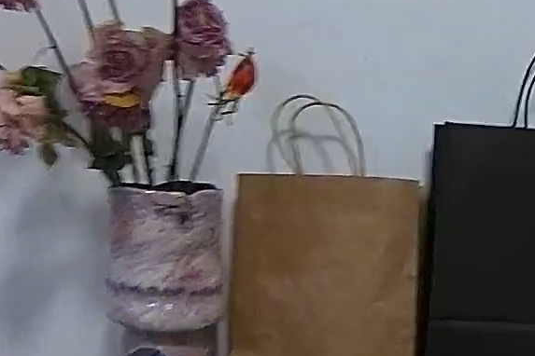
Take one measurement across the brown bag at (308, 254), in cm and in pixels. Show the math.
Actual size ~ 20.5 cm
Endpoints: (233, 250), (416, 260)
Size in the image = sqrt((416 - 233)**2 + (260 - 250)**2) = 183 px
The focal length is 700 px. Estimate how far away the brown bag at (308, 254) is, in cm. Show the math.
Distance = focal length * actual size / size in the image = 700 * 20.5 / 183 = 78.4 cm
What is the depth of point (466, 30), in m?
0.79
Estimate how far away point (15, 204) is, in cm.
81.0
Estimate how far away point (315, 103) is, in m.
0.78
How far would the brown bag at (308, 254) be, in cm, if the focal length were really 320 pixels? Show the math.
Distance = focal length * actual size / size in the image = 320 * 20.5 / 183 = 35.8 cm
